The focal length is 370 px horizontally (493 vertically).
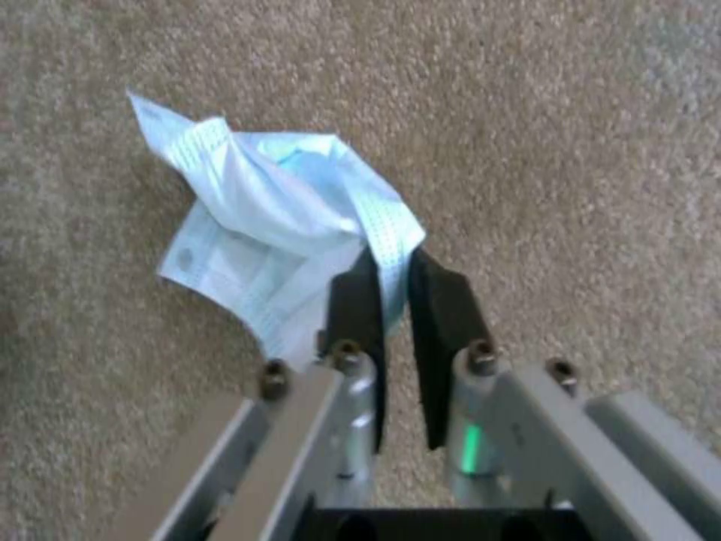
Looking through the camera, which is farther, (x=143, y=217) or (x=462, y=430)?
(x=143, y=217)

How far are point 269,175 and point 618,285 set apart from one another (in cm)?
14.7

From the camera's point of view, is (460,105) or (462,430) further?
(460,105)

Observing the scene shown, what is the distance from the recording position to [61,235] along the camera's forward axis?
178 millimetres

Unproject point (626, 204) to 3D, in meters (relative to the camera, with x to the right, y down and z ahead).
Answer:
(0.111, -0.020, 0.151)

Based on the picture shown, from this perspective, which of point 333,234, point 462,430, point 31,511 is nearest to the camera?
point 462,430

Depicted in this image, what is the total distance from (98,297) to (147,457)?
2.45 inches

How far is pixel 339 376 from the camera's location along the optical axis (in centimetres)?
8.1

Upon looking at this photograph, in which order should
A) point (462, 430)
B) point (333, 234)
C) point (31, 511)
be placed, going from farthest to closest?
point (31, 511)
point (333, 234)
point (462, 430)

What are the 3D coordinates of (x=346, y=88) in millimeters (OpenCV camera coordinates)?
(-7, -62, 167)

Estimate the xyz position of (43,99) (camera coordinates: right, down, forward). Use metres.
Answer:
(-0.161, -0.064, 0.182)

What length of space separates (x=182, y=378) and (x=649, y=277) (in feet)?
0.674

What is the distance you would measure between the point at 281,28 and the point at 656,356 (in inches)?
7.70

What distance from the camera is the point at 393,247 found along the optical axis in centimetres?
13.1

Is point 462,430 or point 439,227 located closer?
point 462,430

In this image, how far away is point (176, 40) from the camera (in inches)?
6.94

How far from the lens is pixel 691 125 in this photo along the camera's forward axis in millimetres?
150

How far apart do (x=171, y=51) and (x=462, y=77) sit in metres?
0.139

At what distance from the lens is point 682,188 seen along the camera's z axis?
0.489 feet

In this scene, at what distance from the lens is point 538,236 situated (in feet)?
0.506

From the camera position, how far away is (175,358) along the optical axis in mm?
168

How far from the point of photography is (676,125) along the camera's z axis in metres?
0.151

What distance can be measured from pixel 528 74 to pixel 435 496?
0.468 feet
